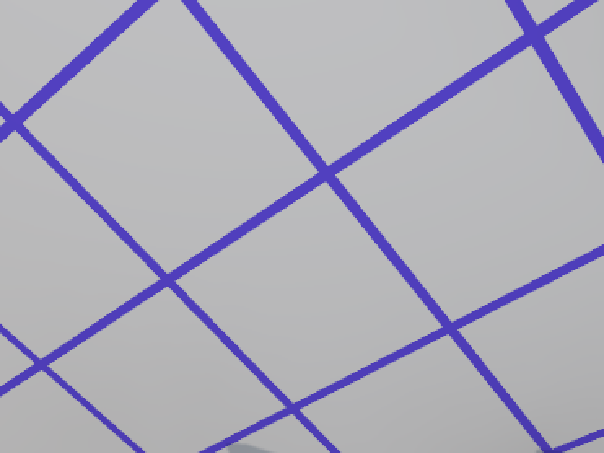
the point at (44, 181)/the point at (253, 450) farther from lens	the point at (253, 450)
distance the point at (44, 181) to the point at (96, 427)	0.05 m
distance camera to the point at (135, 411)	0.13 m
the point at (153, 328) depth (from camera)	0.12 m
